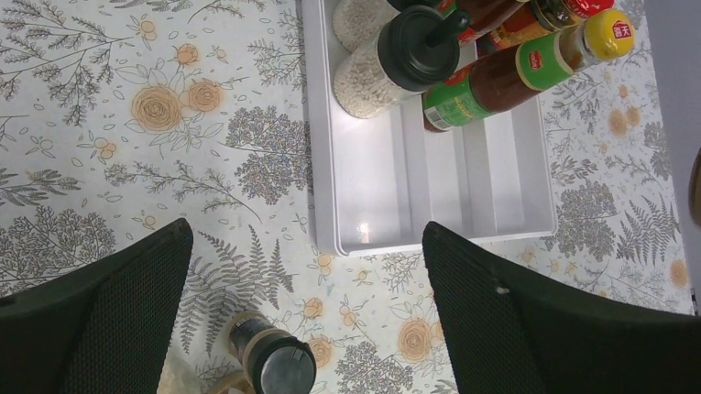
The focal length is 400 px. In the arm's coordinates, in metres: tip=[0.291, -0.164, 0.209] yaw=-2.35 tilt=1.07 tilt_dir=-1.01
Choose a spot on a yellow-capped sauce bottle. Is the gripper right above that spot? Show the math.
Yellow-capped sauce bottle: at (510, 75)
Where the gripper would land: (221, 234)
Gap right in the image: about 0.203 m
Gap up in the image: about 0.125 m
Image right, in the arm's axes = (cos(yaw), sin(yaw)) = (cos(-2.35), sin(-2.35)) = (-0.703, -0.711)
Image up, in the arm's axes = (-sin(yaw), cos(yaw)) = (0.711, -0.703)
Move = gap right * image right + gap up * image up = 0.203 * (-0.703, -0.711) + 0.125 * (0.711, -0.703) = (-0.054, -0.232) m
Target = tip + move = (0.291, -0.164) + (-0.054, -0.232) = (0.237, -0.396) m
Length of the move = sqrt((-0.054)^2 + (-0.232)^2) = 0.238 m
Lined up (within 0.02 m)? 0.238 >= 0.02, so no
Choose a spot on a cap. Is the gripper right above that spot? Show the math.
Cap: at (607, 27)
Where the gripper would land: (221, 234)
Gap right in the image: about 0.211 m
Gap up in the image: about 0.131 m
Image right, in the arm's axes = (cos(yaw), sin(yaw)) = (cos(-2.35), sin(-2.35)) = (-0.703, -0.711)
Image up, in the arm's axes = (-sin(yaw), cos(yaw)) = (0.711, -0.703)
Move = gap right * image right + gap up * image up = 0.211 * (-0.703, -0.711) + 0.131 * (0.711, -0.703) = (-0.055, -0.242) m
Target = tip + move = (0.291, -0.164) + (-0.055, -0.242) = (0.236, -0.406) m
Length of the move = sqrt((-0.055)^2 + (-0.242)^2) = 0.248 m
Lined up (within 0.02 m)? 0.248 >= 0.02, so no
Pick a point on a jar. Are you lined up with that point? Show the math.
Jar: at (394, 68)
Where the gripper would land: (221, 234)
Gap right in the image: about 0.110 m
Gap up in the image: about 0.126 m
Image right, in the arm's axes = (cos(yaw), sin(yaw)) = (cos(-2.35), sin(-2.35)) = (-0.703, -0.711)
Image up, in the arm's axes = (-sin(yaw), cos(yaw)) = (0.711, -0.703)
Move = gap right * image right + gap up * image up = 0.110 * (-0.703, -0.711) + 0.126 * (0.711, -0.703) = (0.012, -0.167) m
Target = tip + move = (0.291, -0.164) + (0.012, -0.167) = (0.303, -0.331) m
Length of the move = sqrt(0.012^2 + (-0.167)^2) = 0.167 m
Lined up (within 0.02 m)? 0.167 >= 0.02, so no
